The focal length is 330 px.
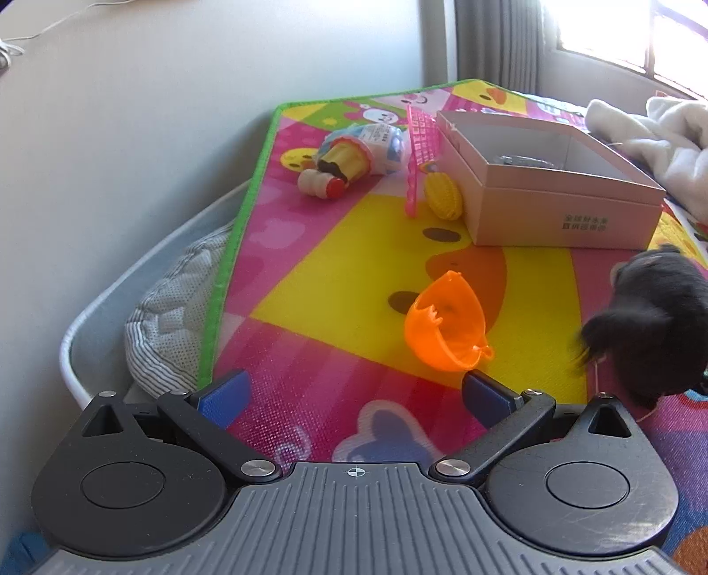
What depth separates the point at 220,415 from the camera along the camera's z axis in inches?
4.07

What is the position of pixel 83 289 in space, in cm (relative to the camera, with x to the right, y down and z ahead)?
(-32.0, -0.3, 29.3)

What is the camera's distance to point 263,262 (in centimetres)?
23.0

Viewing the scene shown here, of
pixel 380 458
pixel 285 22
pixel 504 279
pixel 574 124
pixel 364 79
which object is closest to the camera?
pixel 380 458

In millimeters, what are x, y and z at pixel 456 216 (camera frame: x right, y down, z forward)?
(83, -62, 260)

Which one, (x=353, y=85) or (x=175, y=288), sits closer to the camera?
(x=175, y=288)

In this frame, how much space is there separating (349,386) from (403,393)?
0.083 feet

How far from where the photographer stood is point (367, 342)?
0.173 m

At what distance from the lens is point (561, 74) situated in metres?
1.328

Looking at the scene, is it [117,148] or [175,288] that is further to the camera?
[117,148]

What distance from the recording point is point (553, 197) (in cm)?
20.3

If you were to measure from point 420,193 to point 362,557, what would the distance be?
308 mm

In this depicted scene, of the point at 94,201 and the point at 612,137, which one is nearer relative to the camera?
the point at 94,201

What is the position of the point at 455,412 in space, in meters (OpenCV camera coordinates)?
(0.046, 0.055, 0.140)

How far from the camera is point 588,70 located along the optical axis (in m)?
1.235

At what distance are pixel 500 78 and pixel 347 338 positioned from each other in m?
1.982

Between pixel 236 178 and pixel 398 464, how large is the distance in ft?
1.656

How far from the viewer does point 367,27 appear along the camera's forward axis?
665 mm

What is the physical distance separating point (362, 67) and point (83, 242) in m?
0.743

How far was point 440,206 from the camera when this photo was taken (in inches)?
10.21

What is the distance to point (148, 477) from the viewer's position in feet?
0.163

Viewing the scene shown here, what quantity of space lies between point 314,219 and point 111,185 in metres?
0.261

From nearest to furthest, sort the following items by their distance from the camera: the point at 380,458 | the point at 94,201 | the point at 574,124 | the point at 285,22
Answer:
the point at 380,458 → the point at 94,201 → the point at 285,22 → the point at 574,124
